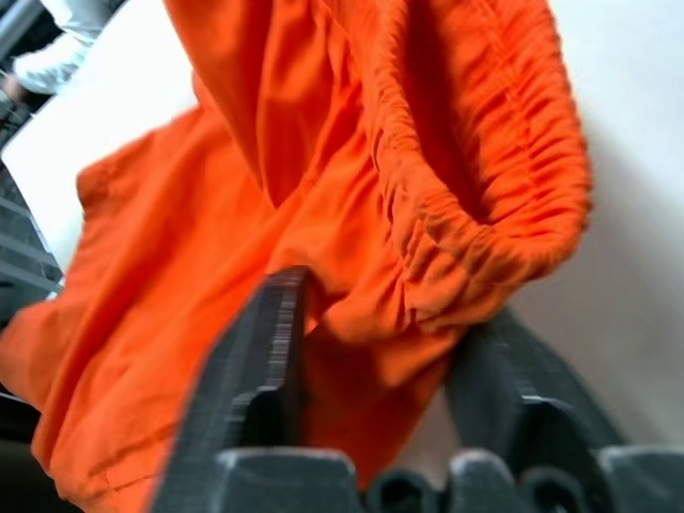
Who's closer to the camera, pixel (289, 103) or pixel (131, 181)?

pixel (289, 103)

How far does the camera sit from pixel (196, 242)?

17.9 centimetres

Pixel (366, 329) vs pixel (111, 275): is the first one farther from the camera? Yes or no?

no

